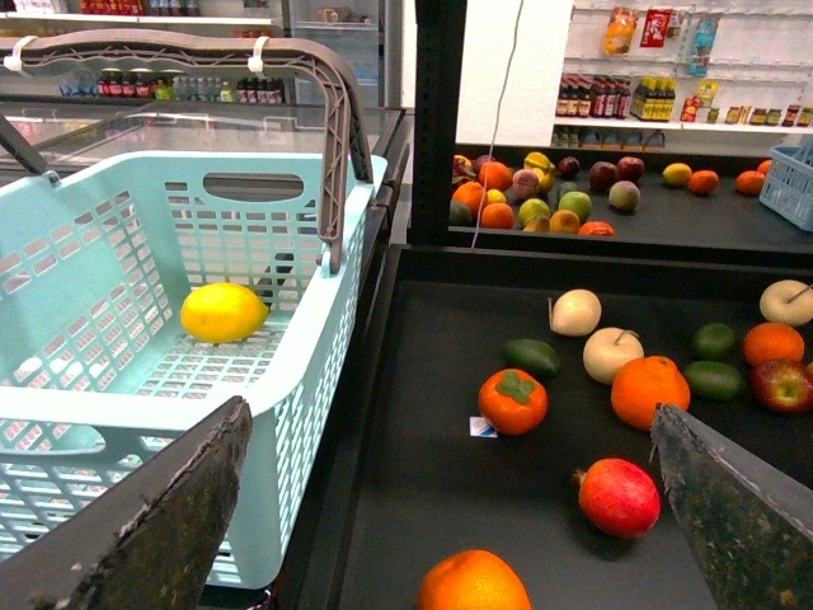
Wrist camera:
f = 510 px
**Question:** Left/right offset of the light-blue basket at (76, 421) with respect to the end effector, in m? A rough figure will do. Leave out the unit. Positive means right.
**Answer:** -0.13

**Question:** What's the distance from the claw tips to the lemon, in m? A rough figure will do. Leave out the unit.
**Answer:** 0.45

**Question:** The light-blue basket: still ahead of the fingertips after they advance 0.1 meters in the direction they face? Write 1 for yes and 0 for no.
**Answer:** 0

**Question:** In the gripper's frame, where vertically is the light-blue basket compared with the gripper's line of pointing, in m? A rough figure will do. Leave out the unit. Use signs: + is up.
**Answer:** -0.06

